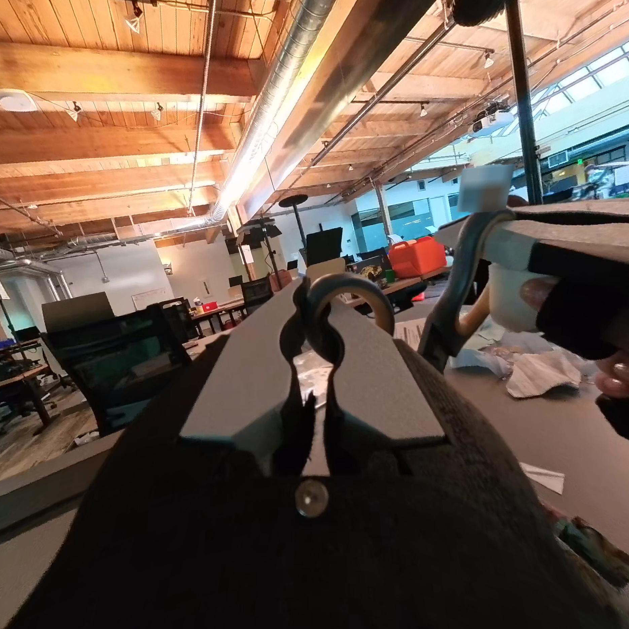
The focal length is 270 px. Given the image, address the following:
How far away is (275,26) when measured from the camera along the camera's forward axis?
2753 millimetres

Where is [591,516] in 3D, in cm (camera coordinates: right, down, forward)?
(16.6, 12.1, 16.3)

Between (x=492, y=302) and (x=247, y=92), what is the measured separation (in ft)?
13.326

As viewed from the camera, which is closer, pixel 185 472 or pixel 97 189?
pixel 185 472

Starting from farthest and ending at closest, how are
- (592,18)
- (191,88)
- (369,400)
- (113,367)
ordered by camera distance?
(592,18) → (191,88) → (113,367) → (369,400)

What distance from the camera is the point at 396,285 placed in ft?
7.253

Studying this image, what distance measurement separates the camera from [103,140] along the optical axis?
355.3 cm

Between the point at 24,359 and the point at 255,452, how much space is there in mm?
5298

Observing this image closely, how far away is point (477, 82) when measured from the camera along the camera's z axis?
16.138 ft

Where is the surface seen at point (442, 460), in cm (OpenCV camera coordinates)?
(2.8, 3.2, 6.0)

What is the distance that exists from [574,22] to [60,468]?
7.011 metres

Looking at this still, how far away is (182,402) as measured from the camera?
0.238 ft

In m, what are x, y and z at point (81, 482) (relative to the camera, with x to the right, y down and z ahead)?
(-0.298, 0.216, 0.351)

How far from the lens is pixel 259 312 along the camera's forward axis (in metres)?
0.108

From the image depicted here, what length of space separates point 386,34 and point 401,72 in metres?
1.736

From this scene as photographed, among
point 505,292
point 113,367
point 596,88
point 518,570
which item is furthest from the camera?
point 596,88

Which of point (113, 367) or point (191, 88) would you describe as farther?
point (191, 88)

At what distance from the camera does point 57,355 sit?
1014 millimetres

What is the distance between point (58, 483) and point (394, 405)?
503mm

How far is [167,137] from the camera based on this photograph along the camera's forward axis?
152.42 inches

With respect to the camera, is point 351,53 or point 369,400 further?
point 351,53

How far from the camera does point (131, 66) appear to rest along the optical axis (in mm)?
2643

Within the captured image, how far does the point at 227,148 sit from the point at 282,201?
1.609m
